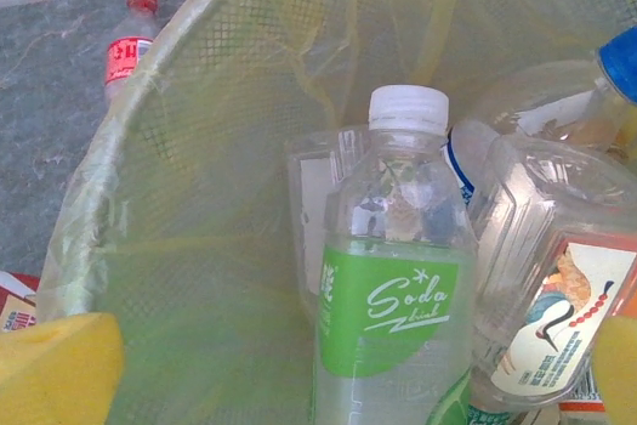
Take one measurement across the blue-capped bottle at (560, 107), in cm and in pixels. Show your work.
Actual size ≈ 3.9 cm
Edges: (543, 64), (574, 144)
Size in the image = √((574 - 543)² + (144 - 64)²) = 86 px
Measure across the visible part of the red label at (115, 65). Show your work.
Actual size ≈ 5.4 cm
Edges: (104, 82), (136, 36)
Size in the image = √((136 - 104)² + (82 - 36)²) = 56 px
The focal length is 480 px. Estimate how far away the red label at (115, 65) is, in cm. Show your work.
Depth = focal length × actual size / size in the image = 480 × 5.4 / 56 = 46.3 cm
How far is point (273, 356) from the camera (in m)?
0.222
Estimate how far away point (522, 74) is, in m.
0.216
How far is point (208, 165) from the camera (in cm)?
19.3
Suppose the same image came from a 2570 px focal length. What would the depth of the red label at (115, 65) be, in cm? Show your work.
Depth = focal length × actual size / size in the image = 2570 × 5.4 / 56 = 247.8 cm
